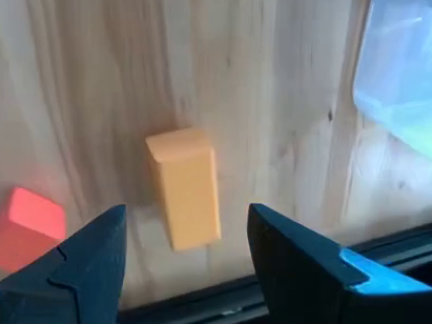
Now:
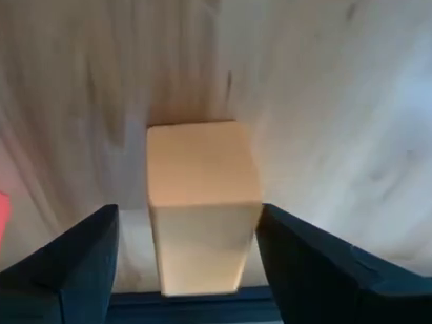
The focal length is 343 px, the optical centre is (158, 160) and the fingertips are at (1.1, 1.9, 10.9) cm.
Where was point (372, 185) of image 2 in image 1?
[282, 159]
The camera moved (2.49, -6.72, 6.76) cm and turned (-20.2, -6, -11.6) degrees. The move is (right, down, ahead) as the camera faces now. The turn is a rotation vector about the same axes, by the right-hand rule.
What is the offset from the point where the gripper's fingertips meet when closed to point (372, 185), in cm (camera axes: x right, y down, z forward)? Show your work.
Same point in image 1: (282, 159)
Lens distortion: small
Corrected for the turn = (282, 159) rotated by (20.2, 6, 11.6) degrees = (343, 63)
Parallax in y = 63 − 185 = -122 px
Pixels from centre = 63 − 160 = -97 px
Depth = (focal length × move down − pixels from centre × move ahead) ÷ parallax = (343 × (-6.72) − (-97) × 6.76) ÷ (-122) = (-2304.96 − (-655.72)) ÷ (-122) = -1649.24 ÷ (-122) = 13.5 cm
Right of the camera = (x − centre x) × depth ÷ focal length = (372 − 158) × 13.5 ÷ 343 = 8.4 cm
Down from the camera = (y − centre y) × depth ÷ focal length = (185 − 160) × 13.5 ÷ 343 = 1.0 cm
Offset = (right, down, depth) − fingertips = (8.4, 1.0, 13.5) − (1.1, 1.9, 10.9) = (7.3, -0.9, 2.6) cm
If I closed now, would that point be between the fingertips? no
